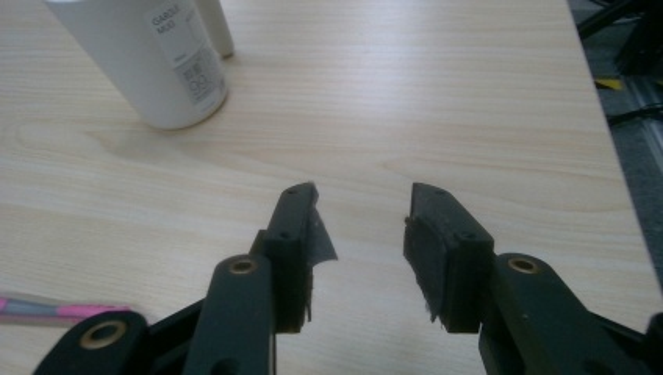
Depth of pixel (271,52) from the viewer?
0.302 meters or so.
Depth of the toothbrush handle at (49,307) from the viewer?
0.178 meters or so.
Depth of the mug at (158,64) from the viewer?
0.206 meters or so.
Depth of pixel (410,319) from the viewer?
0.154 meters or so.
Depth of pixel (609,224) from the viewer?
0.169 meters or so.
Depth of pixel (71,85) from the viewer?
0.312 meters or so.
